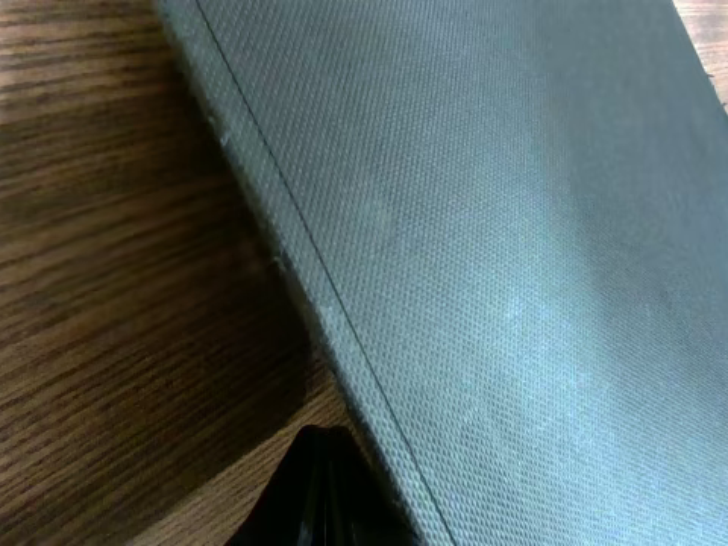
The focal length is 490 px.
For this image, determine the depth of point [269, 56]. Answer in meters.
The camera is 0.074 meters from point [269, 56].
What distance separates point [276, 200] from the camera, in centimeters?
Somewhere near 7.0 centimeters.
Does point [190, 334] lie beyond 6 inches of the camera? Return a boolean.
false
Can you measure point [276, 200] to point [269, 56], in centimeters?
Somewhere around 2.3 centimeters.
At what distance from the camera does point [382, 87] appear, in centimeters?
Approximately 8.7 centimeters.
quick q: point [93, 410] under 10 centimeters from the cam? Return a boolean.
true
